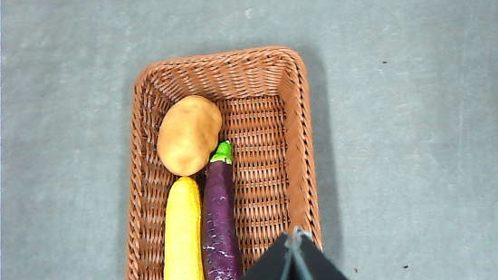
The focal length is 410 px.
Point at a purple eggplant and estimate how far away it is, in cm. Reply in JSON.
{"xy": [219, 224], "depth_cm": 42.1}
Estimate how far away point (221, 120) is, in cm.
47.3
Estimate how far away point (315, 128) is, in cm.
49.6
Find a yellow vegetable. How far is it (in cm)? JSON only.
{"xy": [183, 239], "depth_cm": 41.9}
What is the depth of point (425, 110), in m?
0.488
